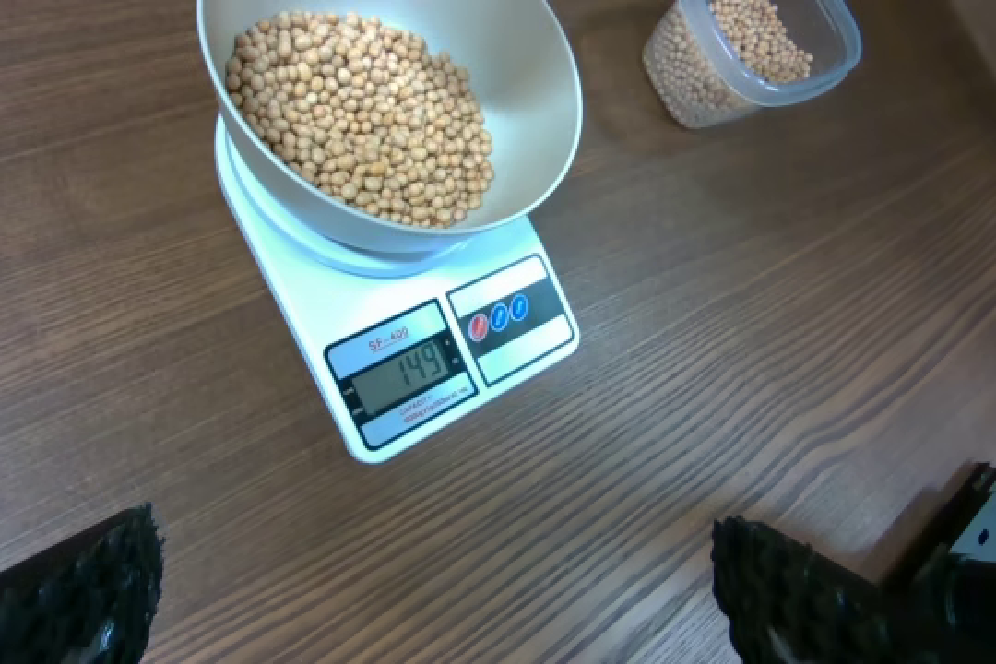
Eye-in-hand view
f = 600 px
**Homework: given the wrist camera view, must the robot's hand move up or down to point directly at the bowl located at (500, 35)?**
Up.

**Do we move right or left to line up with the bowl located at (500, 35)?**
Right.

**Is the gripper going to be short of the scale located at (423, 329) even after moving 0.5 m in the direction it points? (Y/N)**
N.

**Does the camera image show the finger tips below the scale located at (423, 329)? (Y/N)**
Y.

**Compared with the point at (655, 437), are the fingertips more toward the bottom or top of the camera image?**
Bottom.

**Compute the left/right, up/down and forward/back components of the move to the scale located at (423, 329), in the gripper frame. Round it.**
Left: 0.01 m / down: 0.06 m / forward: 0.21 m.

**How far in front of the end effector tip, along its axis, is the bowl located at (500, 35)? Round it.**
Roughly 0.27 m.

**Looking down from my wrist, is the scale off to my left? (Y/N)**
Y.

